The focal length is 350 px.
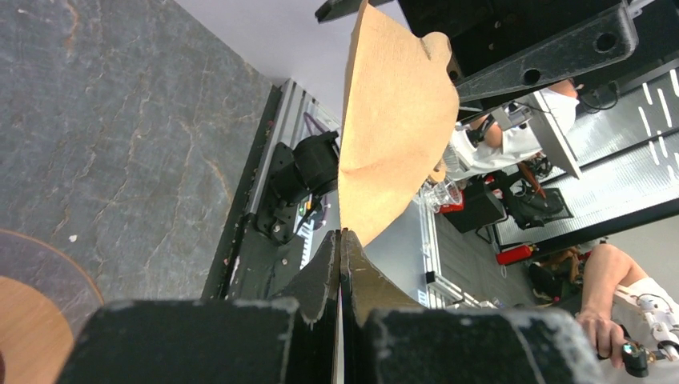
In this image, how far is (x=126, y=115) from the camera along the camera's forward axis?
0.453 meters

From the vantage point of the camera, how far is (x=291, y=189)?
56.8 cm

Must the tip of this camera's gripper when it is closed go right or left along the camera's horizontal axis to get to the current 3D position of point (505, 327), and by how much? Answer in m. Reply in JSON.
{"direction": "right", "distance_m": 0.017}

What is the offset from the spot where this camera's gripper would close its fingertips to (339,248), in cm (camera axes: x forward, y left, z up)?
(-3.1, 0.0, 0.0)

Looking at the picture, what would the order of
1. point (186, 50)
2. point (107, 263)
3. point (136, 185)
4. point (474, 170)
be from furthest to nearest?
point (474, 170), point (186, 50), point (136, 185), point (107, 263)

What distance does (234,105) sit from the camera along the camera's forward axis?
24.24 inches

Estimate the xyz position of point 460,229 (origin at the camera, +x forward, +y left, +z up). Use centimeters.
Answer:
(351.5, -117.7, -37.2)

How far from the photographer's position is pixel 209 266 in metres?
0.453

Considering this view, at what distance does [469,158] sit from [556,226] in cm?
314.1

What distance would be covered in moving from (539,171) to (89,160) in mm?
3627

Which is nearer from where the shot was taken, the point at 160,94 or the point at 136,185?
the point at 136,185

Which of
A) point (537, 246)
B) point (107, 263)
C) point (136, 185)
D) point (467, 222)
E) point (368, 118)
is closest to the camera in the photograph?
point (368, 118)

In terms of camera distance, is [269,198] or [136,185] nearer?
[136,185]

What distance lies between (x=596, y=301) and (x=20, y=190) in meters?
1.046

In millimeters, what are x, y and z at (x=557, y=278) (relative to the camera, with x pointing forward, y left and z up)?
(4036, -2501, -1015)

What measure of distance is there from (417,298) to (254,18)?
0.696 metres

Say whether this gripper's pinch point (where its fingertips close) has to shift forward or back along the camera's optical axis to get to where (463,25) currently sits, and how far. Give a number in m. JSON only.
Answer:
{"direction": "forward", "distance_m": 0.048}

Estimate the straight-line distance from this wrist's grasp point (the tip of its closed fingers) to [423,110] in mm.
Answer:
73

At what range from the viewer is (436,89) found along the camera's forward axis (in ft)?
0.550

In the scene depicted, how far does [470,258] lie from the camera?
3.429 meters

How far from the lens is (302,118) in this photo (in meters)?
0.757

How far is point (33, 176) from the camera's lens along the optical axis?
349mm

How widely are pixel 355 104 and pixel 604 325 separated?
0.800 m

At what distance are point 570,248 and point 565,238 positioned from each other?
13.7cm

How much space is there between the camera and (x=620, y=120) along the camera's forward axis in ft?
12.443

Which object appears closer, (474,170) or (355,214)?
(355,214)

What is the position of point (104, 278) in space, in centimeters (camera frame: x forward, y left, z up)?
(35.8, 25.2, -9.0)
